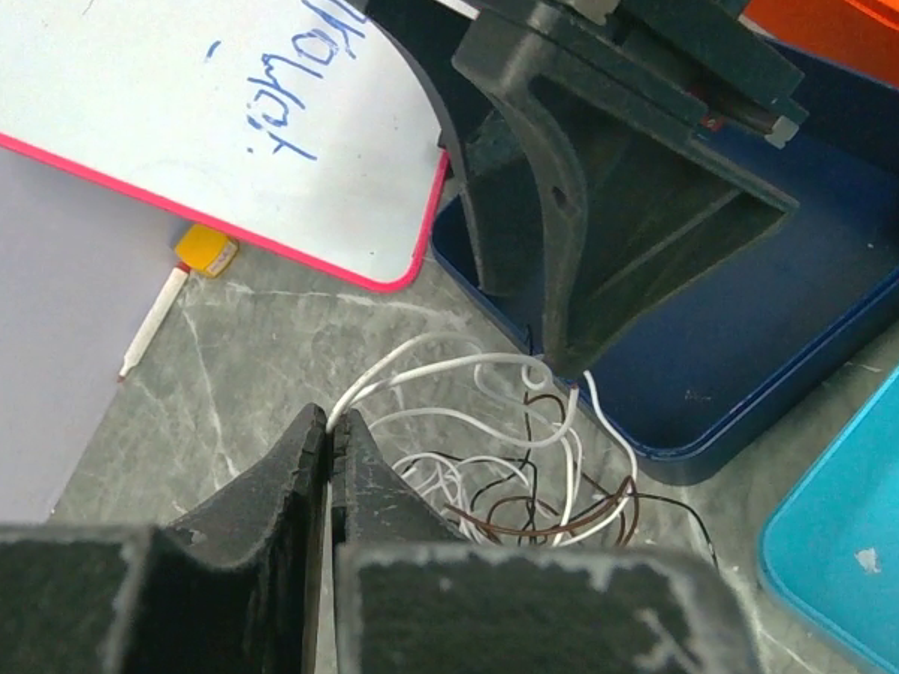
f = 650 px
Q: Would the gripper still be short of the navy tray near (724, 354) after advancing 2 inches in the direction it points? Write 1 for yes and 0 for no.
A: 1
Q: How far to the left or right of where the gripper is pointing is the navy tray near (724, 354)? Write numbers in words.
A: Right: seven inches
